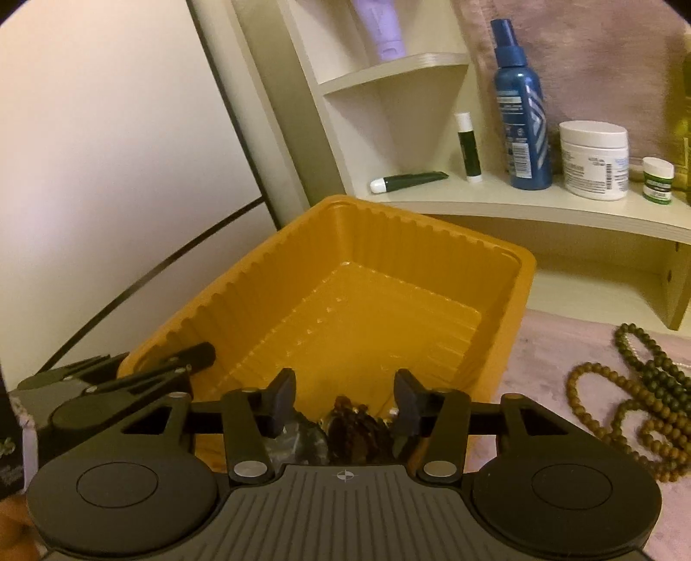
What's the depth to point (x=175, y=358)? Reply in plain English. I'd say 20.5 centimeters.
Tell me if the pale panel at (x=108, y=173) is farther away than point (x=569, y=131). Yep.
Depth-wise, the blue spray bottle at (x=523, y=117) or the white jar at (x=594, y=160): which comes first? Reply in plain English. Pretty sure it's the white jar.
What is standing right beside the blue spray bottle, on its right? A white jar with a white lid is standing just to the right of the blue spray bottle.
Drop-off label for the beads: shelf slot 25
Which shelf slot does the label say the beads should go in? The label says the beads should go in shelf slot 25.
Say whether the lip balm at (x=469, y=147) sits closer to the lens than the desk at (x=557, y=367) does. Nope.
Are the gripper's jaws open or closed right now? The gripper is open, with a clear gap between its two jaws.
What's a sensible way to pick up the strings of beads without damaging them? Lift them gently without tugging, so the strings don't snap or tangle.
